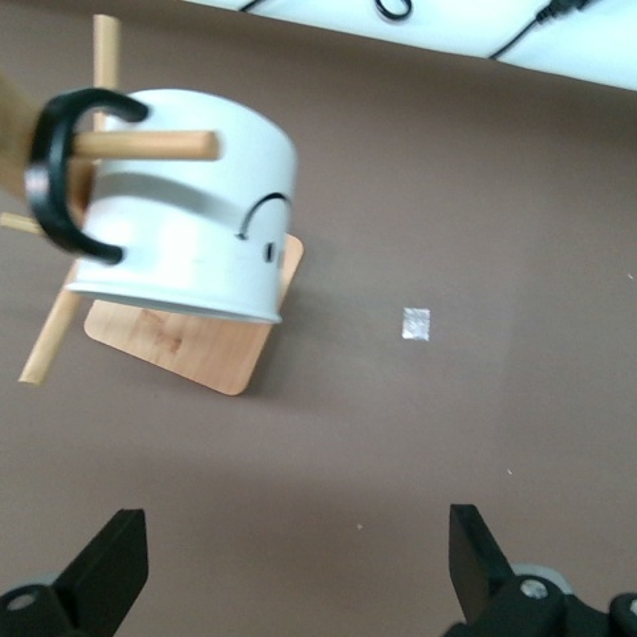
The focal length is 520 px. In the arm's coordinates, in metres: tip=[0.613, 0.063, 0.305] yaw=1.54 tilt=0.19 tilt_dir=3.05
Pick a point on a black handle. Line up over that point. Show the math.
Black handle: at (65, 109)
Going straight down, the gripper lands at: (319, 425)
Offset right in the image ≈ -0.077 m
Offset up in the image ≈ 0.136 m
Image right, in the arm's axes = (cos(yaw), sin(yaw)) = (cos(1.54), sin(1.54)) = (0.031, 1.000)
Image up, in the arm's axes = (-sin(yaw), cos(yaw)) = (-1.000, 0.031)
Move = offset right * image right + offset up * image up = -0.077 * (0.031, 1.000) + 0.136 * (-1.000, 0.031) = (-0.138, -0.073) m
Goal = tip + move = (0.613, 0.063) + (-0.138, -0.073) = (0.475, -0.010) m
Length of the move = sqrt((-0.138)^2 + (-0.073)^2) = 0.156 m
Lined up before the move (within 0.02 m)? 0.156 >= 0.02, so no
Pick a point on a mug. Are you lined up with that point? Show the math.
Mug: at (183, 235)
Going straight down, the gripper lands at: (319, 425)
Offset right in the image ≈ -0.046 m
Offset up in the image ≈ 0.101 m
Image right, in the arm's axes = (cos(yaw), sin(yaw)) = (cos(1.54), sin(1.54)) = (0.031, 1.000)
Image up, in the arm's axes = (-sin(yaw), cos(yaw)) = (-1.000, 0.031)
Move = offset right * image right + offset up * image up = -0.046 * (0.031, 1.000) + 0.101 * (-1.000, 0.031) = (-0.102, -0.043) m
Goal = tip + move = (0.613, 0.063) + (-0.102, -0.043) = (0.511, 0.020) m
Length of the move = sqrt((-0.102)^2 + (-0.043)^2) = 0.111 m
Lined up (within 0.02 m)? 0.111 >= 0.02, so no
